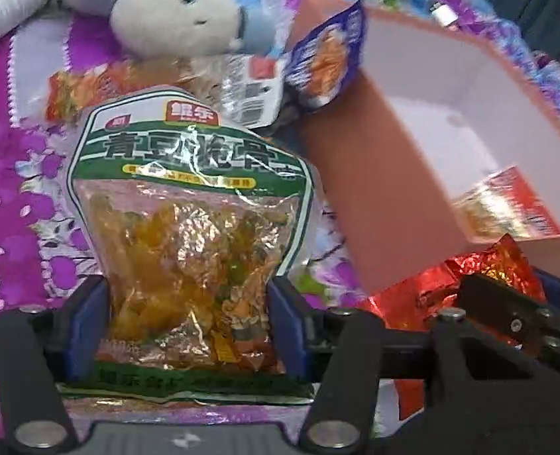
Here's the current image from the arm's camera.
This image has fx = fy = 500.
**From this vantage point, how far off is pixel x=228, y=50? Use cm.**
Depth: 49.4 cm.

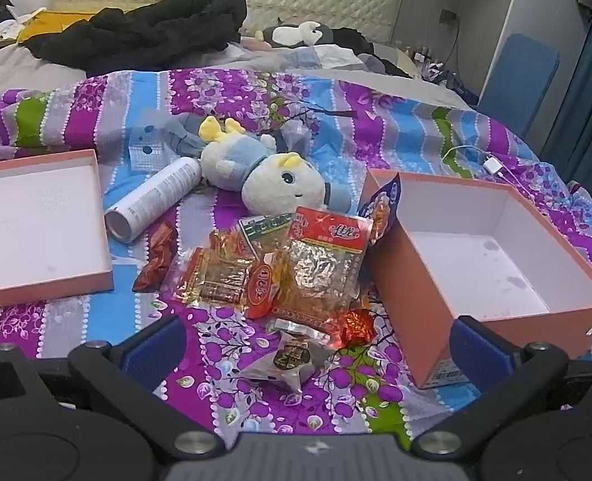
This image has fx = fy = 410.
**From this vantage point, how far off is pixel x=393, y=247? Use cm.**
Depth: 54.8 cm.

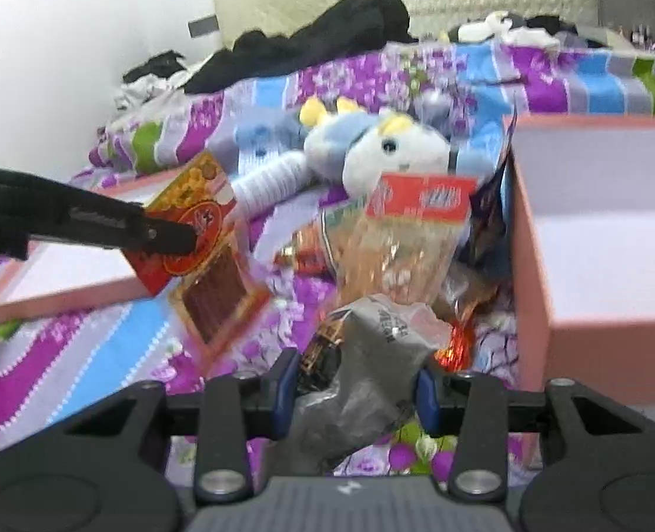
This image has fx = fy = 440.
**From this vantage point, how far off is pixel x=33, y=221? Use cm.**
Depth: 11.7 cm.

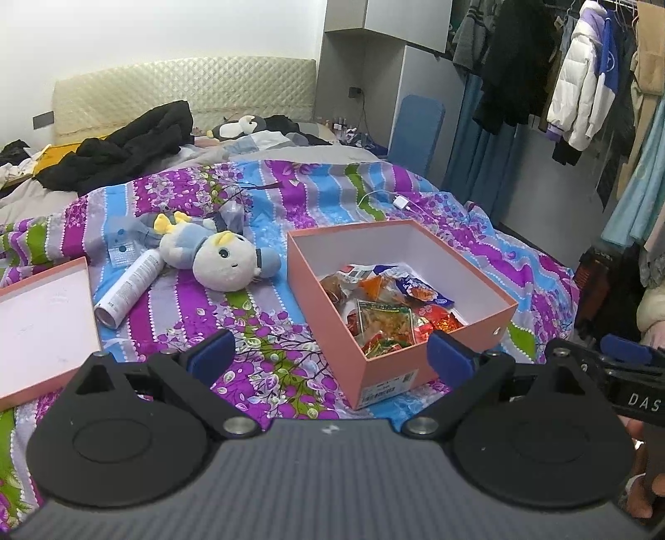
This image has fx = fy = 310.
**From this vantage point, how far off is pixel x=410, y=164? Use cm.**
Depth: 199.9 cm.

